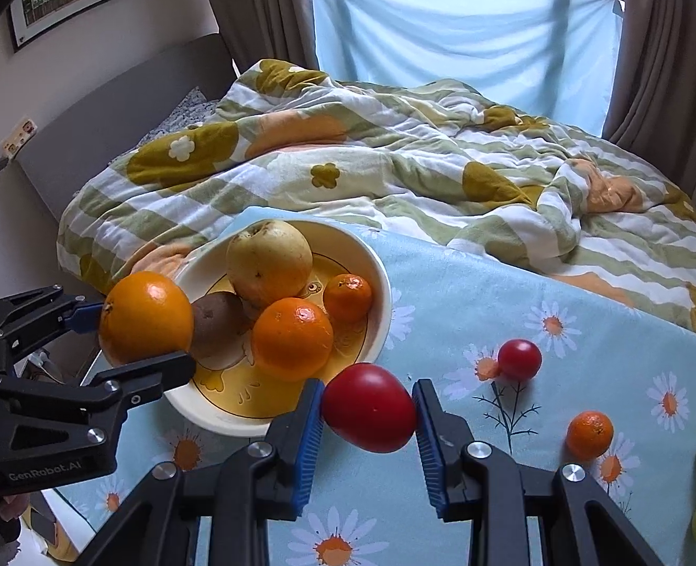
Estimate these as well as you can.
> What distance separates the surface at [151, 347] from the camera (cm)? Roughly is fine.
Maybe 13 centimetres.
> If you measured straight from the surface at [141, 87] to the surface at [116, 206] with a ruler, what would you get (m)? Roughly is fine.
Approximately 0.64 metres.
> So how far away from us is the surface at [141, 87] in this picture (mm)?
906 millimetres, roughly.
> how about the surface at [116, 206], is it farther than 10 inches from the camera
Yes
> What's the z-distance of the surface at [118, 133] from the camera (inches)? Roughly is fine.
Maybe 35 inches.
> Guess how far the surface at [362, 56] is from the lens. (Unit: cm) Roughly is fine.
I'd say 123 centimetres.
